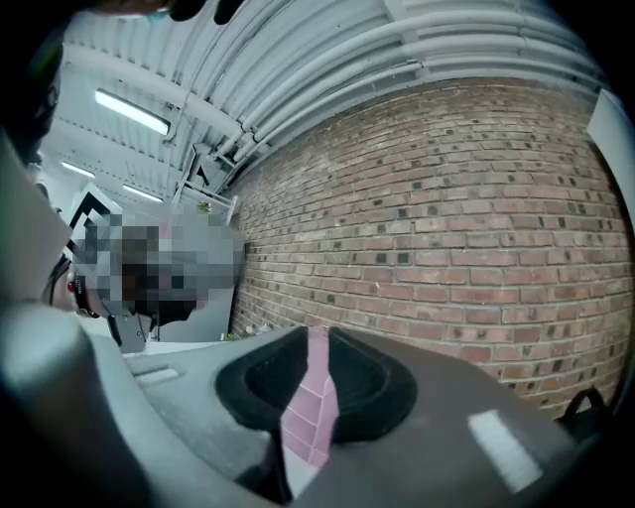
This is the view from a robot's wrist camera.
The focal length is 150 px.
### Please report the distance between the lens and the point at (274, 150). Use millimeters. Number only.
1452

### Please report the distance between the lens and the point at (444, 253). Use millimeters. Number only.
403

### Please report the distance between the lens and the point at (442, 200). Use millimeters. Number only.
433

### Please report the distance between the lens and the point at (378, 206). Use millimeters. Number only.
584

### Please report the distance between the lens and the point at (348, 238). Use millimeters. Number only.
637

